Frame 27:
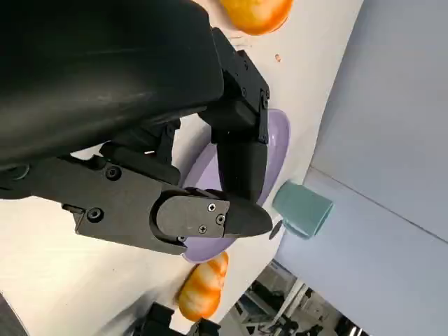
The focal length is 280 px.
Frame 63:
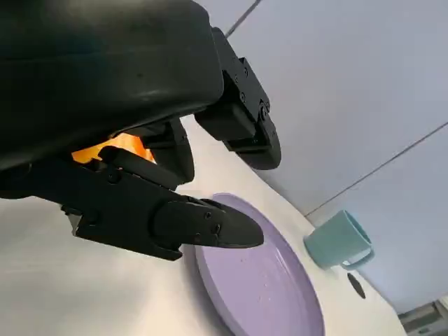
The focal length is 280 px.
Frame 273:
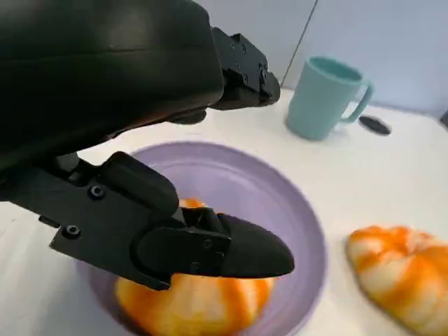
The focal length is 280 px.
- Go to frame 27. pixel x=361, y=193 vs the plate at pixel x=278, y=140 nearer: the plate at pixel x=278, y=140
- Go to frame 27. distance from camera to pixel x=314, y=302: 197cm
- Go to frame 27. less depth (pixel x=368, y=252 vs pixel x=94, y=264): pixel x=94, y=264
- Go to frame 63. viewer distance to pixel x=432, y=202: 54cm
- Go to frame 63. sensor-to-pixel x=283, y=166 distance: 58cm
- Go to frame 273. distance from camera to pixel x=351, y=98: 34cm
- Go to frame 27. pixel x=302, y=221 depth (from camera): 50cm
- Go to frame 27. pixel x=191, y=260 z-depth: 30cm
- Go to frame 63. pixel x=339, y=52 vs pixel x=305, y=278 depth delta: 12cm
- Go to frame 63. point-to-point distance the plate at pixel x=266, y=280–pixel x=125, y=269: 18cm
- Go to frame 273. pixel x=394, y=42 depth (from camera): 43cm
